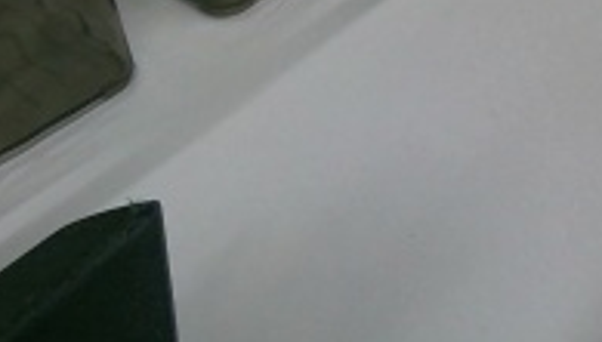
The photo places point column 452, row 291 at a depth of 157 millimeters.
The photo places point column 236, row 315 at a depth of 158 millimeters.
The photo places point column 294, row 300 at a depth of 159 millimeters.
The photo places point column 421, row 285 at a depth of 159 millimeters.
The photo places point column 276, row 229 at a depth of 173 millimeters.
